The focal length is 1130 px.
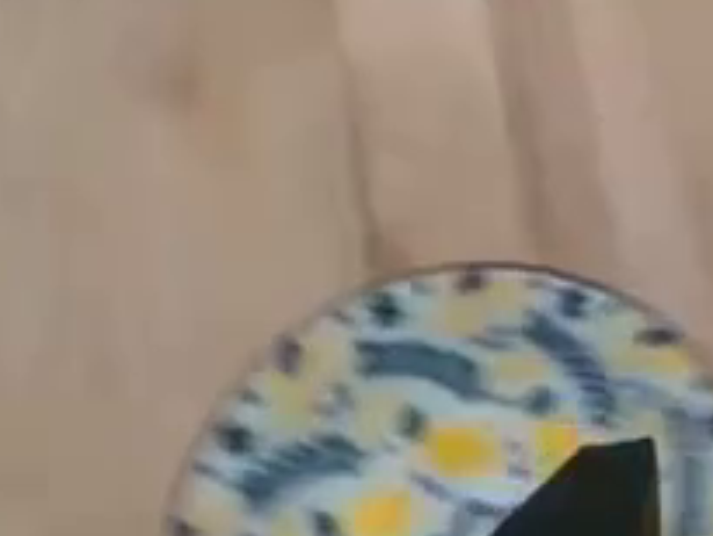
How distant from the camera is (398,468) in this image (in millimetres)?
294

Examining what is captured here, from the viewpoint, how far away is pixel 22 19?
16.98 inches

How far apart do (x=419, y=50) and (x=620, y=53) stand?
6.7 cm

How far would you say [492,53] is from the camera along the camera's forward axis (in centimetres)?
36.8

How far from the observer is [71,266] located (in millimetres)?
366

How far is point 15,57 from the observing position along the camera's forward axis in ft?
1.38

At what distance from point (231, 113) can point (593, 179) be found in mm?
122

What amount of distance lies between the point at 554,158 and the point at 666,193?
0.04 meters

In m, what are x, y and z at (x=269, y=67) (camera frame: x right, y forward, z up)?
(-0.027, 0.389, 0.066)

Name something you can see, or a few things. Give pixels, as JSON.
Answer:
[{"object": "bowl", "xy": [436, 475]}]

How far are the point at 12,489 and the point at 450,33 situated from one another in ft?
0.62

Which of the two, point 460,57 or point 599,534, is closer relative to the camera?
point 599,534

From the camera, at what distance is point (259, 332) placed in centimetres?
33.5

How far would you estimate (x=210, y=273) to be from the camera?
1.152 ft

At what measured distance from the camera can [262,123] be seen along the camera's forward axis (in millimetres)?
377

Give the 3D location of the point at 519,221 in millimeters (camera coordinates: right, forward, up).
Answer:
(49, 332, 14)

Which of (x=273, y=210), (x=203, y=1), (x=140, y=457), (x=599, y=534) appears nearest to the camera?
(x=599, y=534)

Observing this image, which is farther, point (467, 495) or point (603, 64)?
point (603, 64)
